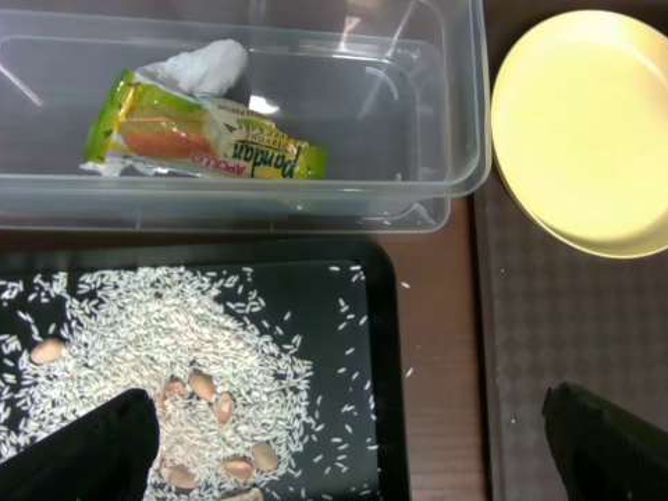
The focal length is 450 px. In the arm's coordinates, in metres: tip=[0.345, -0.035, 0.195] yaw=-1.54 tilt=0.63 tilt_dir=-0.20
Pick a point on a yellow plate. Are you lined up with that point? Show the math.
Yellow plate: pixel (608, 139)
Going straight down, the gripper lands at: (293, 349)
Gap right in the picture ~ 0.235 m
Gap up in the picture ~ 0.156 m
Picture right, in the arm's axes = (cos(yaw), sin(yaw)) = (cos(-1.54), sin(-1.54)) = (0.031, -1.000)
Picture up, in the arm's axes = (-sin(yaw), cos(yaw)) = (1.000, 0.031)
Move = gap right * picture right + gap up * picture up = 0.235 * (0.031, -1.000) + 0.156 * (1.000, 0.031) = (0.163, -0.230) m
New position = tip + move = (0.345, -0.035) + (0.163, -0.230) = (0.508, -0.265) m
Length of the move = sqrt(0.163**2 + (-0.230)**2) = 0.282 m
Lined up (within 0.02 m)? 0.282 >= 0.02, so no
